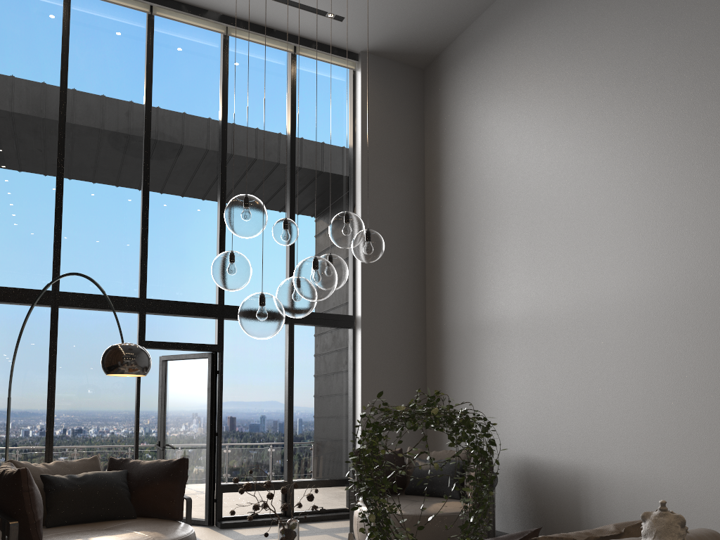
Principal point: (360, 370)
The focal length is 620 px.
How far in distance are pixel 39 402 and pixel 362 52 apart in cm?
580

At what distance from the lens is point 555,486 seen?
5.91 metres

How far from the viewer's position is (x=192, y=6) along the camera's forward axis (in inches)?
279

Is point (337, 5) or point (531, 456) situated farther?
point (337, 5)

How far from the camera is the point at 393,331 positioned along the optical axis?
788 cm

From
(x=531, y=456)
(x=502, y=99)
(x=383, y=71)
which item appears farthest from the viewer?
(x=383, y=71)

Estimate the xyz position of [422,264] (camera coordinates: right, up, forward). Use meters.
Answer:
(0.83, 1.41, 8.15)

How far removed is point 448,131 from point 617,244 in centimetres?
331

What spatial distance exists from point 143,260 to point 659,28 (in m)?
5.36

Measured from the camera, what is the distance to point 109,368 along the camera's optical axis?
13.2 ft

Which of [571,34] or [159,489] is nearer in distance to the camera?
[159,489]

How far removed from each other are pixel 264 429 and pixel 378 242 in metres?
4.37

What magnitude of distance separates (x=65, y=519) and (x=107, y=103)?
4674 mm

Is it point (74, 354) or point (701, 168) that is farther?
point (74, 354)

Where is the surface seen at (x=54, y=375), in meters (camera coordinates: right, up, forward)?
(-3.11, -0.06, 6.27)

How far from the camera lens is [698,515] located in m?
4.59

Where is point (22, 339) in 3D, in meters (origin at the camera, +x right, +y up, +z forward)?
(-3.44, 0.31, 6.26)

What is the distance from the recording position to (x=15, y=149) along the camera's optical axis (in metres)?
6.36

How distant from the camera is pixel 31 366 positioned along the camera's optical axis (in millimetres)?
6284

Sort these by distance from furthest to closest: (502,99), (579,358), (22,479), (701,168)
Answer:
(502,99)
(579,358)
(701,168)
(22,479)

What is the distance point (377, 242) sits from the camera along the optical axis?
3.36 meters

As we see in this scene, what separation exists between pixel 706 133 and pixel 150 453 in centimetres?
965

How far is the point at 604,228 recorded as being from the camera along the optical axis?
216 inches
